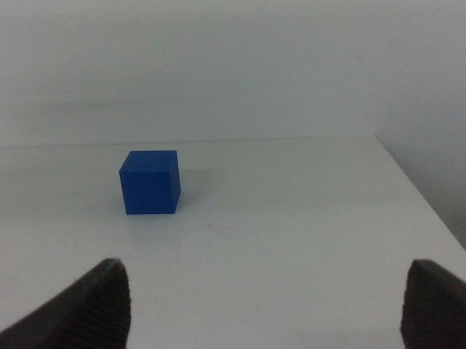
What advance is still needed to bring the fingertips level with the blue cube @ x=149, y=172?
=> 32.2 cm forward.
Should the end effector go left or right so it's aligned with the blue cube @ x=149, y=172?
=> left
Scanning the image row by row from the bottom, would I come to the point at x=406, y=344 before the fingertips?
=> Yes.
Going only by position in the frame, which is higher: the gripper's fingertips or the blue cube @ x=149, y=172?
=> The blue cube @ x=149, y=172.
